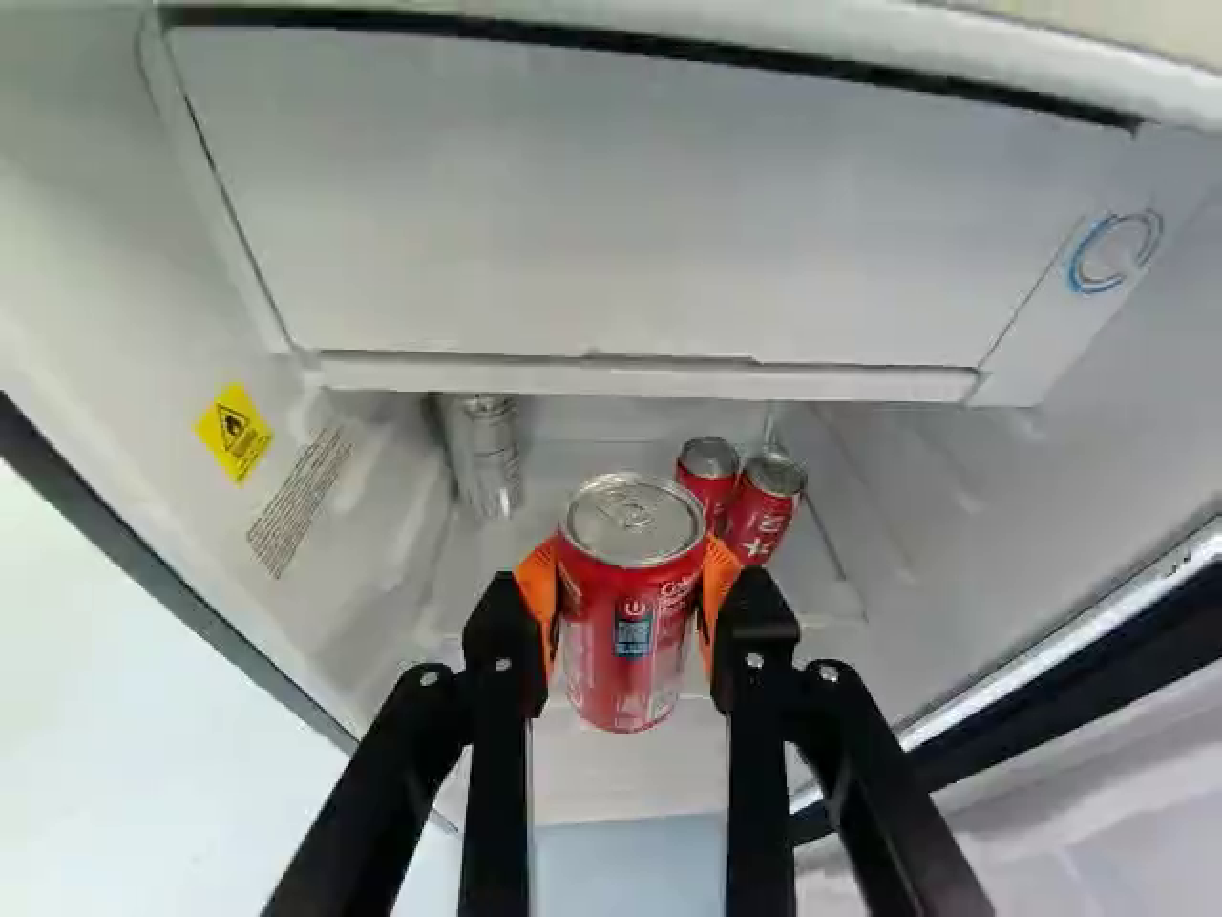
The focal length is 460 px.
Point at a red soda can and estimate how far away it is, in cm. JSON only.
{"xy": [707, 469], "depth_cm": 39.3}
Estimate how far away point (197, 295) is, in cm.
15.6
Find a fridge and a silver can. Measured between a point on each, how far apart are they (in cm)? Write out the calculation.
Fridge: at (871, 247), depth: about 18.6 cm
Silver can: at (482, 421), depth: about 37.6 cm
Gap in the image plane: about 22.6 cm
Depth gap = 37.6 - 18.6 = 19.0 cm
Total distance = sqrt(gap in the image plane^2 + depth gap^2) = sqrt(22.6^2 + 19.0^2) = 29.5 cm
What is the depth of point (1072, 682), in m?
0.250
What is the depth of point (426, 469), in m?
0.395
